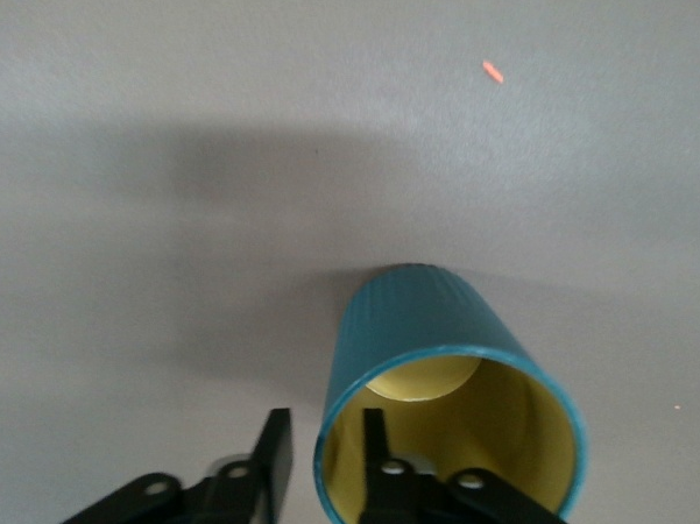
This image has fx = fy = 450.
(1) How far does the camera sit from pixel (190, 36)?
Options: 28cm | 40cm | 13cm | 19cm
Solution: 19cm
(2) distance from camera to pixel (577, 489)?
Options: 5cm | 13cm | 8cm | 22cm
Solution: 13cm
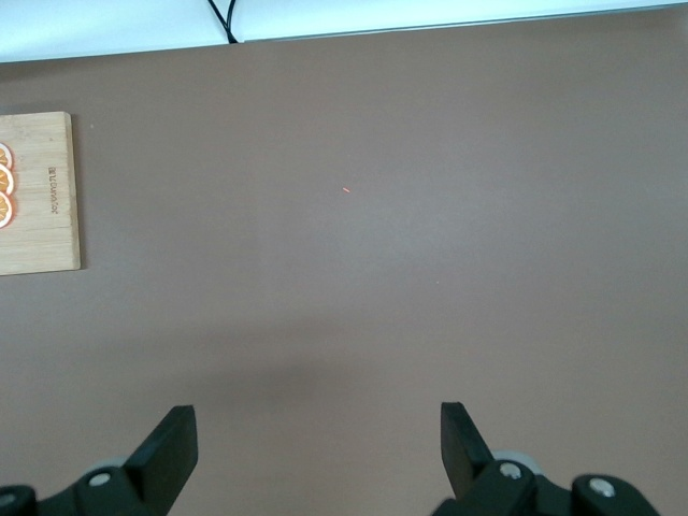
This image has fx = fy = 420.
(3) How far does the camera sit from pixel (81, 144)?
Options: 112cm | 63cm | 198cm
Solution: 63cm
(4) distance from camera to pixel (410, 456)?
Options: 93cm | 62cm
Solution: 62cm
